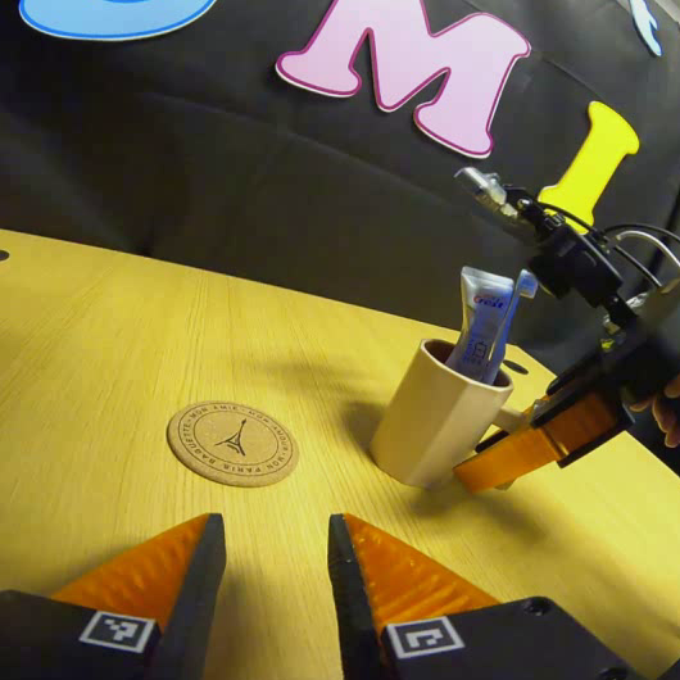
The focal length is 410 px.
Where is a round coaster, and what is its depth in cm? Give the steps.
Pixel: (232, 442)
Edge pixels: (168, 425), (295, 462)
Apparent size = sqrt((295 - 168)^2 + (462 - 425)^2) = 132 px
Real size: about 8.8 cm
Depth = focal length * real size / apparent size = 410 * 8.8 / 132 = 27.3 cm
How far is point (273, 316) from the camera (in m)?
0.523
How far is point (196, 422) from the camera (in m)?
0.269
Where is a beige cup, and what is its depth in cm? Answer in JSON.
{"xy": [444, 409], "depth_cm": 25.9}
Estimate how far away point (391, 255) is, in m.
0.630
